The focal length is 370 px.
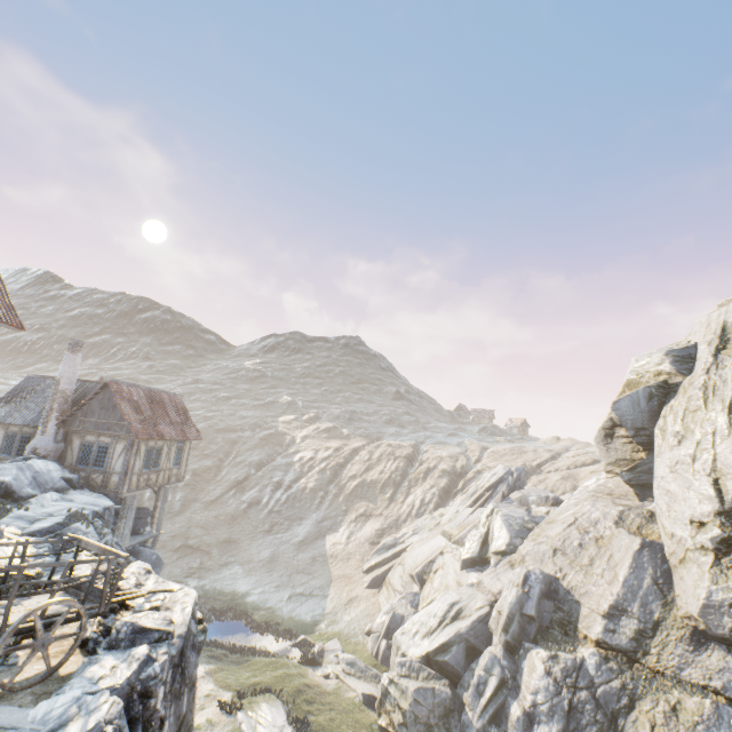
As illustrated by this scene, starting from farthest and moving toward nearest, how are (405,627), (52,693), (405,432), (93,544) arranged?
(405,432), (405,627), (93,544), (52,693)

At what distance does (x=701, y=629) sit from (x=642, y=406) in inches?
425

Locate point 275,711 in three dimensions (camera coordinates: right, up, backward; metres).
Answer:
(-3.92, -14.93, -15.80)

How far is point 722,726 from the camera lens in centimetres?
1186

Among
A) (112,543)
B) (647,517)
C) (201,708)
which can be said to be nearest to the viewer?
(112,543)

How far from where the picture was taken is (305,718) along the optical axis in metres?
16.1

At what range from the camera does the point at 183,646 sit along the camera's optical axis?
7086 millimetres

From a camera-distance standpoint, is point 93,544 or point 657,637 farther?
point 657,637

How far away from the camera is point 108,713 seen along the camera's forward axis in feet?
16.5

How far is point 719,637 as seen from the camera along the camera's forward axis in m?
12.8

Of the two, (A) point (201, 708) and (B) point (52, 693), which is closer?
(B) point (52, 693)

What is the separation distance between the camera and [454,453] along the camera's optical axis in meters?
57.7

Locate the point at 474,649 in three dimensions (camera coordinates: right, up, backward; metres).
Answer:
(5.61, -14.68, -18.98)

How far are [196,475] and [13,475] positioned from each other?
34.5 m

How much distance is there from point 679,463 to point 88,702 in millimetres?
20631

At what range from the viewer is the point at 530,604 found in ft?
60.1

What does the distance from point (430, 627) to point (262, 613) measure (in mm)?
14077

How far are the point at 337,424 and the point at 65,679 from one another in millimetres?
67250

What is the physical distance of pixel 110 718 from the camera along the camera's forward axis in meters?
4.99

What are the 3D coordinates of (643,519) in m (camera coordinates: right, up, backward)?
(14.51, -8.05, -19.14)

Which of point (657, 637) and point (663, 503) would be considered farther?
point (663, 503)

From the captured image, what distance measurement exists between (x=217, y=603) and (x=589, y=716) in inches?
1006

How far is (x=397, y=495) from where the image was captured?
46.6 metres
